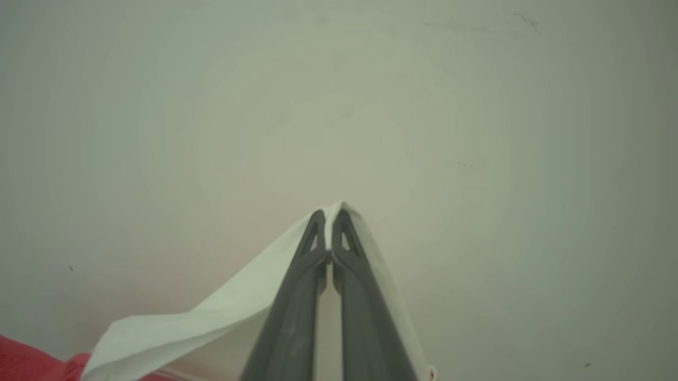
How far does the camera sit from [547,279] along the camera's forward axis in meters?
0.38

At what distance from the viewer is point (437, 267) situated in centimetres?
39.4

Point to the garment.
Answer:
(212, 318)

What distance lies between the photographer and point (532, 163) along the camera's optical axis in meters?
0.32

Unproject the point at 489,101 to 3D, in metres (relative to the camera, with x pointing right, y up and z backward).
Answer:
(0.182, 0.130, -0.309)

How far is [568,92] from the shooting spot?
0.30 m

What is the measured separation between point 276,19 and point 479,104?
0.887 feet

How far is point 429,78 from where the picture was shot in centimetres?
33.6

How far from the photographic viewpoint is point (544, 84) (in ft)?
0.99

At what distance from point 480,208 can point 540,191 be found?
7.2cm

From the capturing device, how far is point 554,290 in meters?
0.38

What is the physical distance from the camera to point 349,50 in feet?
1.11

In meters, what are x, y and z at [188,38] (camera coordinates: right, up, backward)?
(-0.211, 0.238, -0.351)
